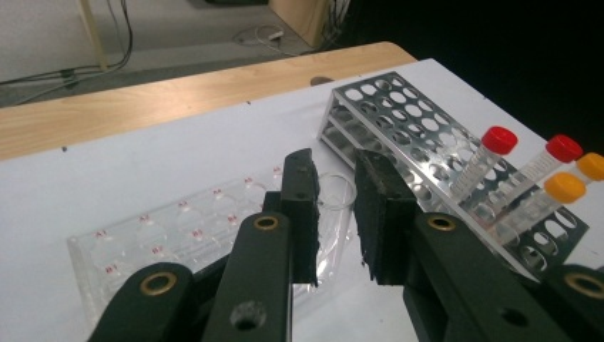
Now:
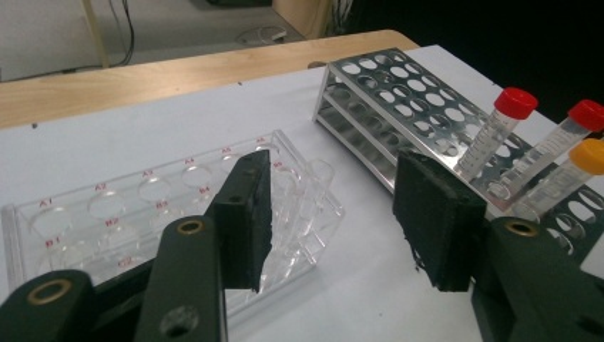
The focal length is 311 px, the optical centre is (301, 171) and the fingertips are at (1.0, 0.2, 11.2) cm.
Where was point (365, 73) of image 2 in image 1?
[366, 99]
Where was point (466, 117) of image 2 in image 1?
[458, 141]
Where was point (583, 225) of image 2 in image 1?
[556, 242]
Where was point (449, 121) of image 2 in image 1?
[442, 146]
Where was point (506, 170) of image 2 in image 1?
[491, 192]
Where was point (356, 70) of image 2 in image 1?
[358, 96]
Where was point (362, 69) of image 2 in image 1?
[363, 94]
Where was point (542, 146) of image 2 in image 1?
[524, 171]
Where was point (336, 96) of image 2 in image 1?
[339, 117]
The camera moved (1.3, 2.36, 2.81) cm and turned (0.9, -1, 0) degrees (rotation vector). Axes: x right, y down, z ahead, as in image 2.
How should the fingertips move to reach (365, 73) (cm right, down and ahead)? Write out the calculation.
Same point in image 1: (366, 99)
Lens distortion: small
Without the rotation = (366, 99) rotated by (-0.9, 1, 0) degrees = (371, 104)
Shift in y = 104 − 73 = 31 px
Pixels from centre = 104 − 171 = -67 px
Depth = (focal length × move down − pixels from centre × move ahead) / shift = (311 × 2.36 − (-67) × 2.81) / 31 = (733.96 − (-188.27)) / 31 = 922.23 / 31 = 29.7 cm
Right of the camera = (x − centre x) × depth / focal length = (365 − 301) × 29.7 / 311 = 6.1 cm
Down from the camera = (y − centre y) × depth / focal length = (73 − 171) × 29.7 / 311 = -9.4 cm
From the fingertips = (right, down, depth) − fingertips = (6.1, -9.4, 29.7) − (1.0, 0.2, 11.2) = (5.1, -9.6, 18.5) cm
Would the fingertips close on that exact spot? no
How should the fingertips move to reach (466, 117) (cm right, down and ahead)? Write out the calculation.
Same point in image 1: (458, 141)
Lens distortion: small
Without the rotation = (458, 141) rotated by (-0.9, 1, 0) degrees = (465, 146)
Shift in y = 146 − 117 = 29 px
Pixels from centre = 146 − 171 = -25 px
Depth = (focal length × move down − pixels from centre × move ahead) / shift = (311 × 2.36 − (-25) × 2.81) / 29 = (733.96 − (-70.25)) / 29 = 804.21 / 29 = 27.7 cm
Right of the camera = (x − centre x) × depth / focal length = (466 − 301) × 27.7 / 311 = 14.7 cm
Down from the camera = (y − centre y) × depth / focal length = (117 − 171) × 27.7 / 311 = -4.8 cm
From the fingertips = (right, down, depth) − fingertips = (14.7, -4.8, 27.7) − (1.0, 0.2, 11.2) = (13.7, -5.0, 16.5) cm
Would the fingertips close on that exact spot? no
